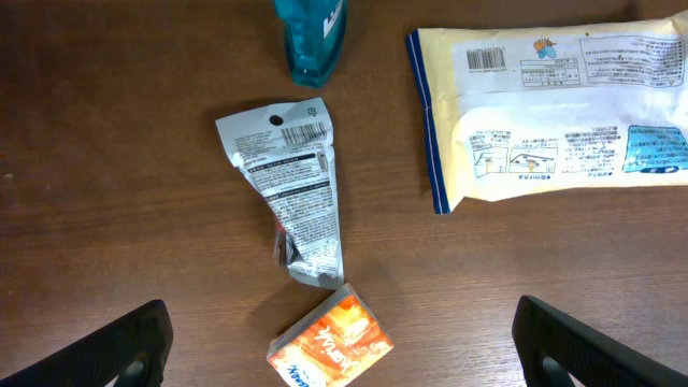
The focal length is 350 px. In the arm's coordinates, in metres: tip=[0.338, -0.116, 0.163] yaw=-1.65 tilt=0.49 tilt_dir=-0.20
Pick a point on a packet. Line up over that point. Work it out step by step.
Packet: at (555, 102)
Where the gripper would land: (329, 248)
Error right in the image: about 0.154 m
Error up in the image: about 0.104 m
Image right, in the arm's axes = (cos(yaw), sin(yaw)) = (cos(-1.65), sin(-1.65)) = (-0.079, -0.997)
Image up, in the arm's axes = (-sin(yaw), cos(yaw)) = (0.997, -0.079)
Move = error right * image right + error up * image up = 0.154 * (-0.079, -0.997) + 0.104 * (0.997, -0.079) = (0.092, -0.162) m
Target = tip + move = (0.338, -0.116) + (0.092, -0.162) = (0.430, -0.278) m
Distance to move = sqrt(0.092^2 + (-0.162)^2) = 0.186 m
Already lined up (within 0.02 m)? 0.186 >= 0.02, so no
